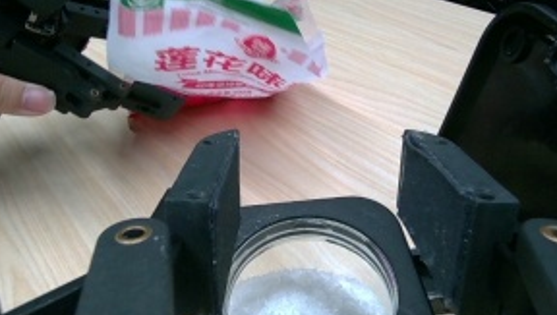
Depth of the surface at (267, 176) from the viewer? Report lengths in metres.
Roughly 0.295 metres from the viewpoint.
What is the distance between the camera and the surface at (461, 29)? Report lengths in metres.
Its depth is about 0.456 metres.
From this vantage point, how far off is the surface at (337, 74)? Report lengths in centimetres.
Roughly 39.6 centimetres from the viewpoint.
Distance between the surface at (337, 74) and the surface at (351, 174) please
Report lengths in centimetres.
I'd say 13.9 centimetres.
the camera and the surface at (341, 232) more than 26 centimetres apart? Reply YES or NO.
NO
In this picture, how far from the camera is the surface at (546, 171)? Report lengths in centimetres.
10.1 centimetres from the camera.
